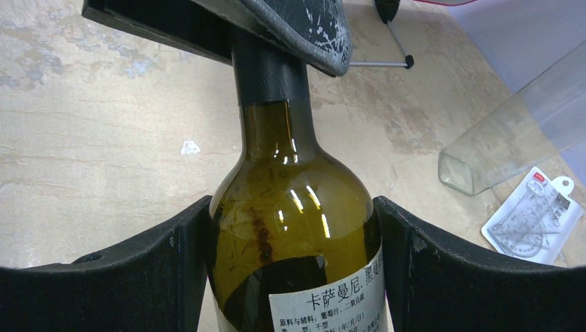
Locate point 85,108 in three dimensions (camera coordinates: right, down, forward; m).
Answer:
(-0.195, -0.057, 0.271)

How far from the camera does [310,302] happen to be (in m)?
0.10

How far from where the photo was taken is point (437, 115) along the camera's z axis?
0.41 metres

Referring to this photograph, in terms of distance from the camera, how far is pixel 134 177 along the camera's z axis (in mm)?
255

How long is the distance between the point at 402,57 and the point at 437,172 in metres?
0.20

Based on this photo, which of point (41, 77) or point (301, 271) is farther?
point (41, 77)

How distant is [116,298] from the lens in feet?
0.21

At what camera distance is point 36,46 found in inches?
11.30

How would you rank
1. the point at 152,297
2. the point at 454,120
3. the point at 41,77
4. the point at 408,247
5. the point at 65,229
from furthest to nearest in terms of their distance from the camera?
the point at 454,120 > the point at 41,77 > the point at 65,229 > the point at 408,247 > the point at 152,297

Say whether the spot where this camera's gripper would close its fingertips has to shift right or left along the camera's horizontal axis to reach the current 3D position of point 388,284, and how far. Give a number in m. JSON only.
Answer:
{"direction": "right", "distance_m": 0.038}

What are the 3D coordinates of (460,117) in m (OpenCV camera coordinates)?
(0.231, -0.077, 0.425)

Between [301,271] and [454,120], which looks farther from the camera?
[454,120]

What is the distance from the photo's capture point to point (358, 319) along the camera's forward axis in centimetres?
10.4

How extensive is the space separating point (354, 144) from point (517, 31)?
37.9 cm

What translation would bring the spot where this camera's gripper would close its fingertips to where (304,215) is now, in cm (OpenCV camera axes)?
(0.4, 0.0, -5.0)

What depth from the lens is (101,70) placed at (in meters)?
0.29

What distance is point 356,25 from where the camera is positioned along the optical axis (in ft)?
1.50

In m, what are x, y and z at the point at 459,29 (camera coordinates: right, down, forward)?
(0.298, -0.262, 0.551)

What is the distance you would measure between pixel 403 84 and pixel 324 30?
14.02 inches

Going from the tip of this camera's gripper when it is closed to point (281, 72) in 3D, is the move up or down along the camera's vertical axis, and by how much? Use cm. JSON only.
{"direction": "up", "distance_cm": 4.8}

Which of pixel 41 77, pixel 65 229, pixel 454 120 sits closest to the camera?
pixel 65 229

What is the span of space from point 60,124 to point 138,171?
8.1 centimetres

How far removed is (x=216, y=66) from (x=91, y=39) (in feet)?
0.42

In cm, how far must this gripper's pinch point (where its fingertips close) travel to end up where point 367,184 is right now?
18.7

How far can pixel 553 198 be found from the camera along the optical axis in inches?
15.41

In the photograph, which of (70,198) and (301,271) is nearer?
(301,271)

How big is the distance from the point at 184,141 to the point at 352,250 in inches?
8.97
